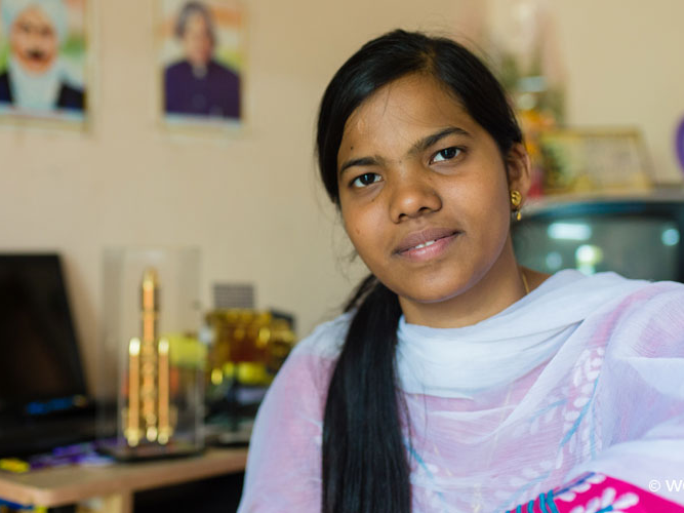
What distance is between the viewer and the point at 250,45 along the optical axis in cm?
266

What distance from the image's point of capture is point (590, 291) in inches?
45.5

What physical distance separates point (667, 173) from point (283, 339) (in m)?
1.51

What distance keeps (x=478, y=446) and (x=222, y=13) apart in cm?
178

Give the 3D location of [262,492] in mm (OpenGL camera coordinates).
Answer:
(-116, -343, -1277)

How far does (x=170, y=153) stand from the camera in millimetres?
2463

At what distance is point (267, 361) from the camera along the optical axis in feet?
7.19

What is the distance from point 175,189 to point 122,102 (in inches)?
11.1

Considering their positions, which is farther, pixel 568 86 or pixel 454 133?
pixel 568 86

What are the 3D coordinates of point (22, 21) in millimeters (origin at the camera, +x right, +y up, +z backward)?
(-783, 576, -2146)

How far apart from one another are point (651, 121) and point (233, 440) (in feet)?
6.19

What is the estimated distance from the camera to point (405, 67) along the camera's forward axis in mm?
1180

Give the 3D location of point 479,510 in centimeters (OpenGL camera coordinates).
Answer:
(18, -33, -115)

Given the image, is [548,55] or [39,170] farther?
[548,55]

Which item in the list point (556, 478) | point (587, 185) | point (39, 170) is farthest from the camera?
point (587, 185)

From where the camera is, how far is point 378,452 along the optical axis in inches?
48.3

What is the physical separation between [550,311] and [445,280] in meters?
0.15

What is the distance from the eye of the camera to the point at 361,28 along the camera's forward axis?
303 cm

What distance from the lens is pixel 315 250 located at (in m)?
2.85

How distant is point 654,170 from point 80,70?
188 centimetres

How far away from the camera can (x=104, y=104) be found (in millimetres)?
2309

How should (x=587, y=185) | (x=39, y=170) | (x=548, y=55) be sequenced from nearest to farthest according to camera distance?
(x=39, y=170) < (x=587, y=185) < (x=548, y=55)

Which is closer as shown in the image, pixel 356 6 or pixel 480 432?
pixel 480 432
